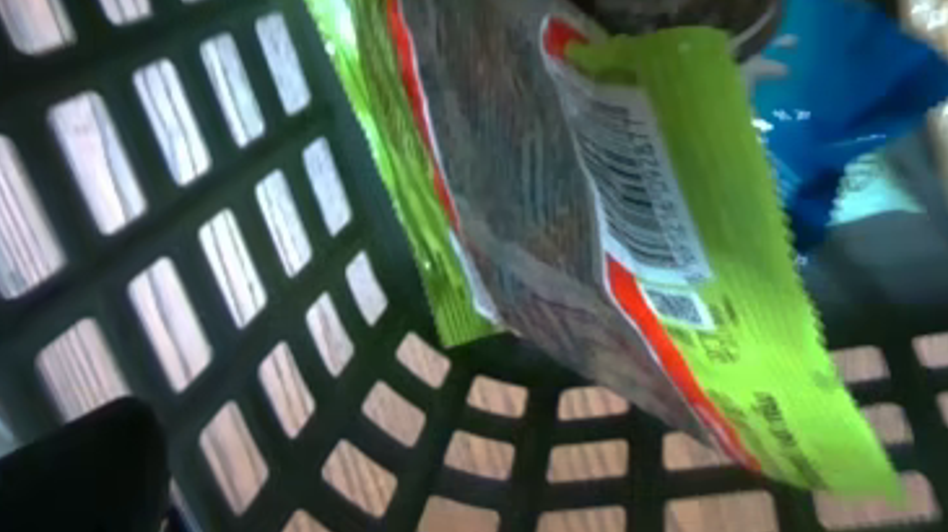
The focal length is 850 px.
Query: From the jaws, how far left or right is the blue Oreo biscuit pack at [829, 86]? Answer in centimeters.
Result: right 5.0
Query: Tell me whether the jaws would still fall short of the blue Oreo biscuit pack at [829, 86] once pushed 20 centimeters along their axis. (Y/N)
Result: N
